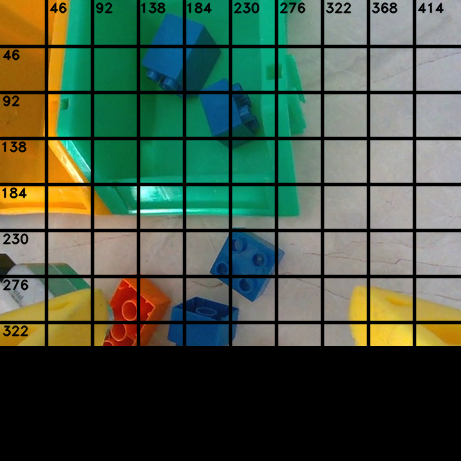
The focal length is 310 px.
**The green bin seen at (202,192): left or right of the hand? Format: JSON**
{"value": "left"}

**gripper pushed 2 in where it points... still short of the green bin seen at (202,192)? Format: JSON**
{"value": true}

